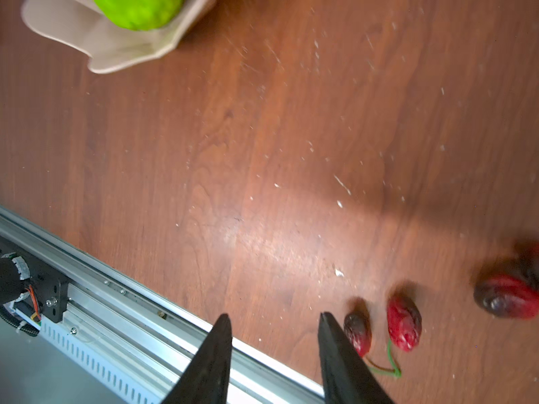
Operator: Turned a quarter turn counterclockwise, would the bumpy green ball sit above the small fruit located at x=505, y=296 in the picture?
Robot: no
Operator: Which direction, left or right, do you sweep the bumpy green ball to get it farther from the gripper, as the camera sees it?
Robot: left
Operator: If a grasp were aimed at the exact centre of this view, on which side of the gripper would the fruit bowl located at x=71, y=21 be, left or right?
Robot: left
